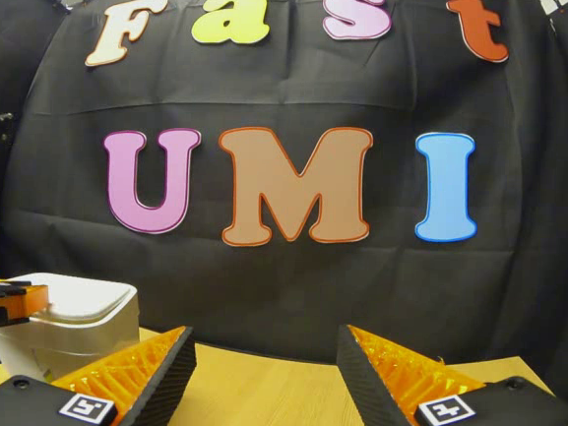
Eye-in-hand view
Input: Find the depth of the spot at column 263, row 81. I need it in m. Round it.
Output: That's 0.79 m.
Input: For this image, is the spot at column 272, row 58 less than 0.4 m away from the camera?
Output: Nope.
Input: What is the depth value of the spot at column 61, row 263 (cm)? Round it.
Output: Depth: 85 cm.
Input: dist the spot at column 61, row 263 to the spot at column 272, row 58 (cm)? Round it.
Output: Approximately 96 cm.
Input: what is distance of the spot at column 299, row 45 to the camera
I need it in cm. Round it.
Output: Maybe 80 cm.
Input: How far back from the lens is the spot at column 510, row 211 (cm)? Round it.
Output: Around 70 cm.
